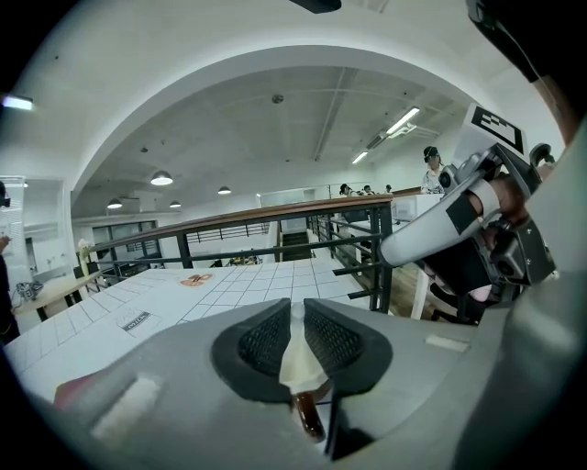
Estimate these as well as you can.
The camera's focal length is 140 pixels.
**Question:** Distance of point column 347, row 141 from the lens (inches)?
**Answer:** Depth: 163.1 inches.

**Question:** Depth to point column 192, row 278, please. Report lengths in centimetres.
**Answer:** Roughly 45.8 centimetres.

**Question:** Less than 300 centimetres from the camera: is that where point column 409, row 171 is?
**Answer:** nope

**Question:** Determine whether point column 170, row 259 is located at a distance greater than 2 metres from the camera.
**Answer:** nope

